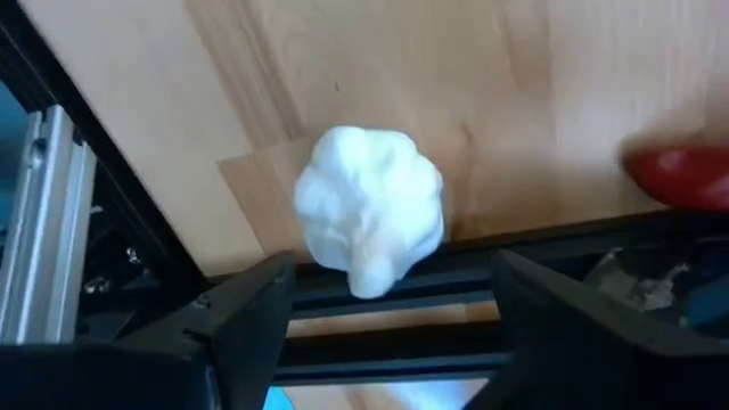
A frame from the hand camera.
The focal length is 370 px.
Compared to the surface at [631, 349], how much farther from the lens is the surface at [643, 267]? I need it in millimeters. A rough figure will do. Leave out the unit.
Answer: 70
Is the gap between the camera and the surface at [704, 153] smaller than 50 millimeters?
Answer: No.
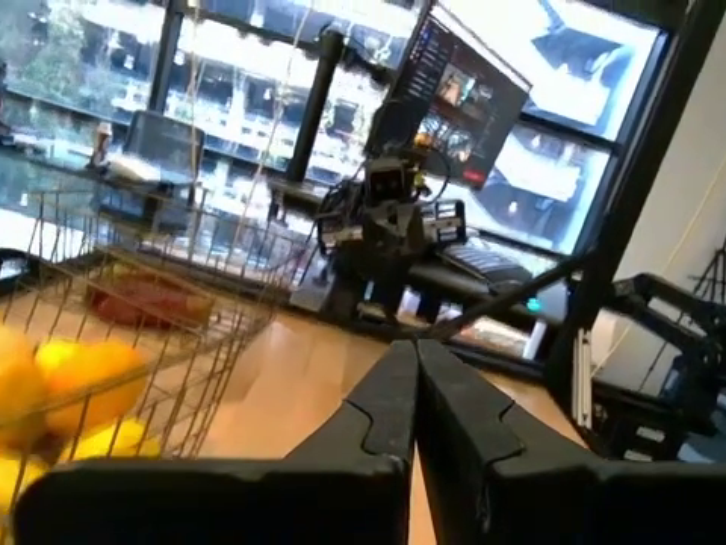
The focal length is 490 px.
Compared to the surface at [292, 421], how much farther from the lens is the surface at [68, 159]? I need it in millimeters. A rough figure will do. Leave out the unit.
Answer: 1900
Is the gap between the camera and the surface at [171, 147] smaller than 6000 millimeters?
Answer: Yes.
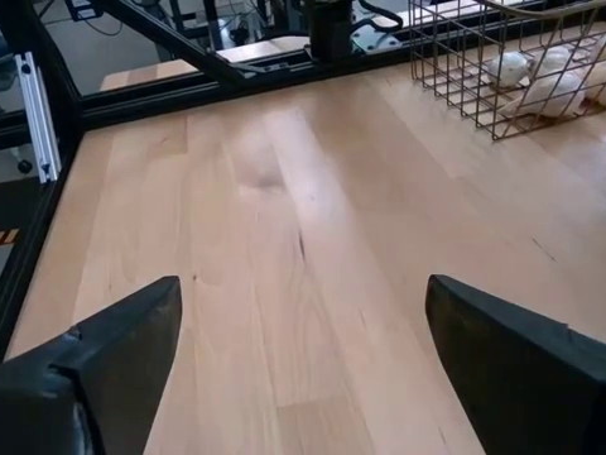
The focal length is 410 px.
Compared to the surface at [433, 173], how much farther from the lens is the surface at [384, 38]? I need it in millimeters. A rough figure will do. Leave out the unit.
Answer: 183
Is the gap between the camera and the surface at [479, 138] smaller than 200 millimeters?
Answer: No.
